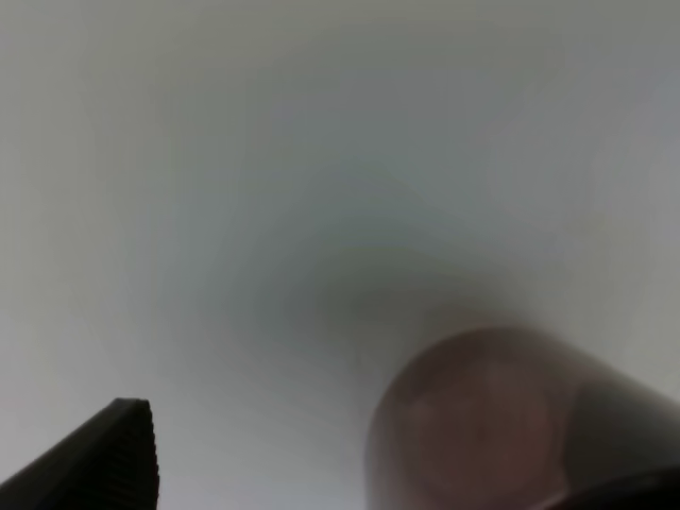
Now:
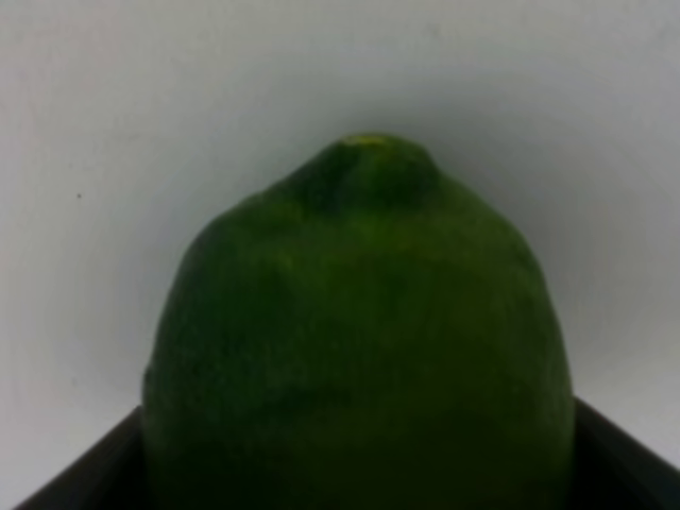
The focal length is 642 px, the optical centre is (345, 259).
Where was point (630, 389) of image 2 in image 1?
out of view
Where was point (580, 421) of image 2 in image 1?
on the gripper
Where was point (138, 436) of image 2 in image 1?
on the gripper
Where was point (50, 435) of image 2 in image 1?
out of view
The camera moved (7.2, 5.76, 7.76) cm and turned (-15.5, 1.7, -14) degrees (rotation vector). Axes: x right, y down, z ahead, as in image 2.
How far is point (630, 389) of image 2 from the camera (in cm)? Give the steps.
Match in image 1: out of view, so can't triangulate
Depth ≈ 13.5 cm
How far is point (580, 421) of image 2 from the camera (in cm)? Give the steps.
Match in image 1: it moves with the camera, so can't triangulate
Depth ≈ 10.6 cm
